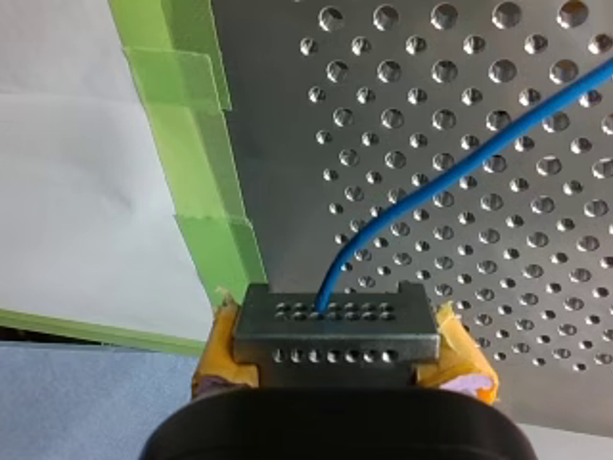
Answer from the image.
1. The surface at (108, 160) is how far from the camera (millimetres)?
It's roughly 301 mm from the lens.
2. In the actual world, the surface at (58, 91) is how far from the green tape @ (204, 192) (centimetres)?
roughly 8.1 cm
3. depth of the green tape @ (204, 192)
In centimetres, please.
Depth: 29.6 cm.
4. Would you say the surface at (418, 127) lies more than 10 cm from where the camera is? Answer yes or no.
yes
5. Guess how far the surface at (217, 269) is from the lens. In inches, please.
The surface at (217, 269) sits about 13.3 in away.
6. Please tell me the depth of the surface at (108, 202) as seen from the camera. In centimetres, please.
Roughly 32.5 cm.
